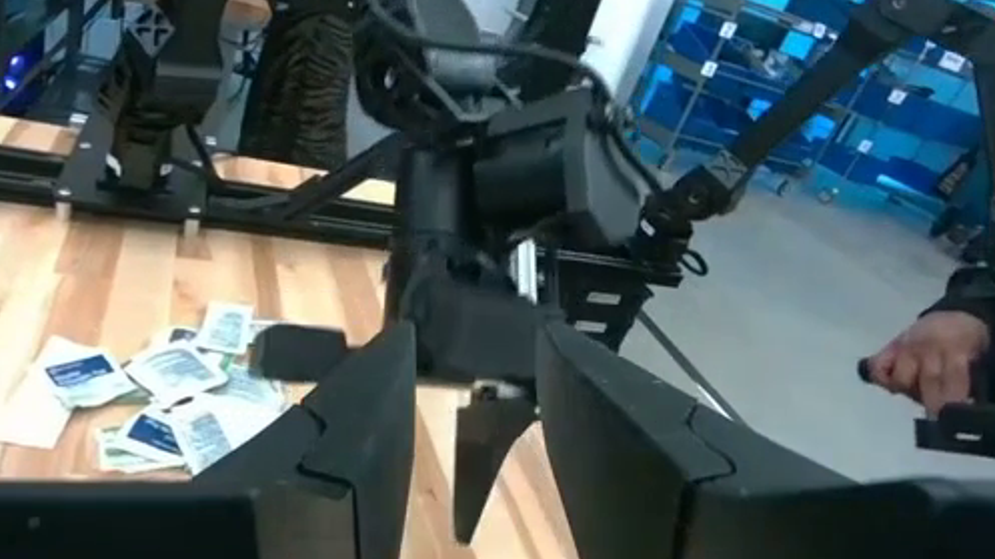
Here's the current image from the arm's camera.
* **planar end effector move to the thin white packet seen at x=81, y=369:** 22.7 centimeters left, 16.0 centimeters down
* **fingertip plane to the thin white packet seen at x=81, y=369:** 26.0 centimeters
